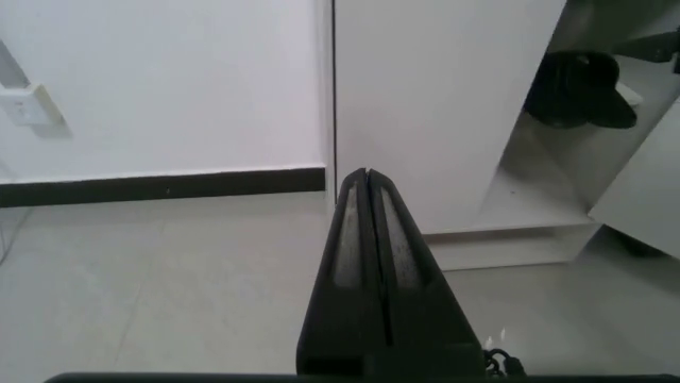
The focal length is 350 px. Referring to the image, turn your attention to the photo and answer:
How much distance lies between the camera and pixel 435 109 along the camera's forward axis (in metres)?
0.47

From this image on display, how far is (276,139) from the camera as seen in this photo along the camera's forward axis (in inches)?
32.11

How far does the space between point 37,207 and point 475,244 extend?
42.63 inches

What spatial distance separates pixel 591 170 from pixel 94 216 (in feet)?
3.72

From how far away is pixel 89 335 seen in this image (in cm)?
66.1

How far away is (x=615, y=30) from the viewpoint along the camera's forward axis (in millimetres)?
608

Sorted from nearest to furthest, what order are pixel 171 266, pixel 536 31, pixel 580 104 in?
1. pixel 536 31
2. pixel 580 104
3. pixel 171 266

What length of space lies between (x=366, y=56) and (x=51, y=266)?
0.82 m

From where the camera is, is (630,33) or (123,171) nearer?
(630,33)

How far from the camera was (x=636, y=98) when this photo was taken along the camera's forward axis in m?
0.55

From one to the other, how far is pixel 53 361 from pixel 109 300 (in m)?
0.13

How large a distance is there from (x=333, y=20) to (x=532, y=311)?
2.283 feet

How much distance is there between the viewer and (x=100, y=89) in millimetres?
706

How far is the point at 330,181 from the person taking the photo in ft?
1.78

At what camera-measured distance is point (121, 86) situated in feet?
2.32

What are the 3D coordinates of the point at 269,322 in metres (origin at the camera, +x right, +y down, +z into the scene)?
(-0.131, 0.250, 0.685)

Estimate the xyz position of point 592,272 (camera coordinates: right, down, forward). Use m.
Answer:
(0.594, 0.175, 0.782)

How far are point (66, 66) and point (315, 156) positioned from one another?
0.53 meters

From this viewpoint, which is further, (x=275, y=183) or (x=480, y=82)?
(x=275, y=183)

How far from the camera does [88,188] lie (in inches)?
33.34

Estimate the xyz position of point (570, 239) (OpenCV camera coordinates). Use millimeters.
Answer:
(538, 99, 778)

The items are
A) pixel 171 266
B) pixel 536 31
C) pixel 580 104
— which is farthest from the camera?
pixel 171 266
